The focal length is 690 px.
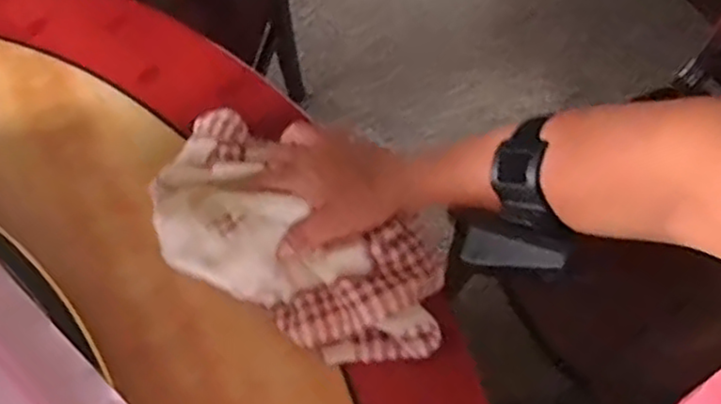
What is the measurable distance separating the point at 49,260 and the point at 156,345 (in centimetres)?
10.9

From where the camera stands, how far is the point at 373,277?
1.666 feet

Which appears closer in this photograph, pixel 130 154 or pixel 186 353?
pixel 186 353

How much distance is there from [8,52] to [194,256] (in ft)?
1.002

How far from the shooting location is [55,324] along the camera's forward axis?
1.588ft

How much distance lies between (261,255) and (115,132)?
7.62 inches

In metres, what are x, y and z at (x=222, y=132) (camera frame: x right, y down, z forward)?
(-0.114, -0.058, 0.572)

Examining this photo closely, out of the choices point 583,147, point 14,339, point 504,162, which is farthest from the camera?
point 14,339

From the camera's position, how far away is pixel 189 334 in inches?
20.65

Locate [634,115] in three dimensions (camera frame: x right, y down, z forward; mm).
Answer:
(149, -47, 378)

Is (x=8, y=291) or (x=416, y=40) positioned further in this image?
(x=416, y=40)

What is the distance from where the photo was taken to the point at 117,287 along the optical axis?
54.1 cm

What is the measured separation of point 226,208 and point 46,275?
0.452ft

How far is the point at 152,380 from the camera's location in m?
0.505

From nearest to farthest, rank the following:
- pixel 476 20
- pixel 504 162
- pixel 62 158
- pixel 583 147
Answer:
1. pixel 583 147
2. pixel 504 162
3. pixel 62 158
4. pixel 476 20

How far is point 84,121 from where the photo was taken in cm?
60.2

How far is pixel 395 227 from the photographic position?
51.7 centimetres

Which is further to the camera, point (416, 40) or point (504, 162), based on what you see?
point (416, 40)

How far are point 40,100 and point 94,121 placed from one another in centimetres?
5.4

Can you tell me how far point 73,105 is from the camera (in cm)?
60.9

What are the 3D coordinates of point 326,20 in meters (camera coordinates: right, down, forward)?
(-0.077, -0.409, 1.559)

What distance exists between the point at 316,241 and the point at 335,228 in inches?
0.70

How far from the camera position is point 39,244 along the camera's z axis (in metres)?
0.542
